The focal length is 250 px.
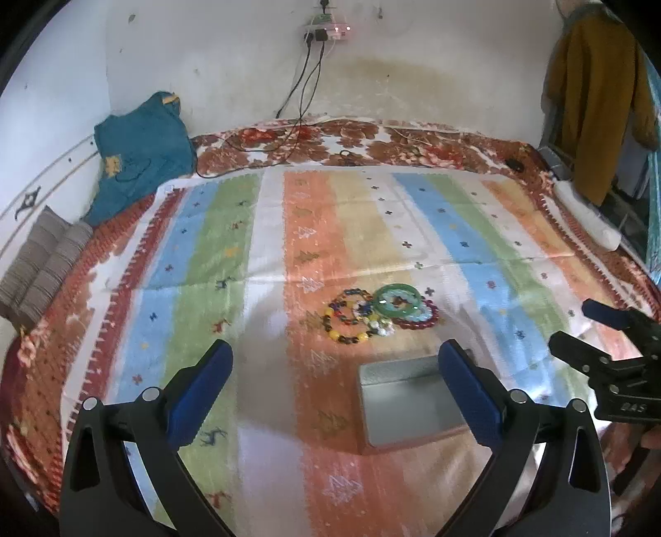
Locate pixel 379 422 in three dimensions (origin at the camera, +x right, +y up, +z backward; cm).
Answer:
(5.1, -17.6, -25.8)

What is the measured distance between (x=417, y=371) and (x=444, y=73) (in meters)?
1.119

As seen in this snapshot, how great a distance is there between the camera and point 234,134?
32.63 inches

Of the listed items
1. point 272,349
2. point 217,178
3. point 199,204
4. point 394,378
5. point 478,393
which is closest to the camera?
point 478,393

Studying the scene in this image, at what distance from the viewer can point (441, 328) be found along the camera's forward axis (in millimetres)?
357

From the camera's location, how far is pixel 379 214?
55.2 centimetres

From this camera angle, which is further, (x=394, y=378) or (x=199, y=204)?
(x=199, y=204)

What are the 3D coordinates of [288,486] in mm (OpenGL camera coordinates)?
(-50, -230, -197)

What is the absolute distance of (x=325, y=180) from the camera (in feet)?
2.144

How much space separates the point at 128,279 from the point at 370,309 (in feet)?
1.568

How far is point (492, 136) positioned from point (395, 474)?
1.355m

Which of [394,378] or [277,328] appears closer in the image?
[394,378]

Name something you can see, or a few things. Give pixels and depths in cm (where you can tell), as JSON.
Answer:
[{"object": "blue-green garment", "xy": [140, 152], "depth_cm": 61.3}, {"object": "folded striped cloth", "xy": [41, 264]}]

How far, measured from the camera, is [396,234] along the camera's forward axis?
504 mm

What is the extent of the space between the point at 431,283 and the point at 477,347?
0.451 ft

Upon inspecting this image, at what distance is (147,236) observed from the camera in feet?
1.592

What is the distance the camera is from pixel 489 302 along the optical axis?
15.46 inches

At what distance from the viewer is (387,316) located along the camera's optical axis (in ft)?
1.217
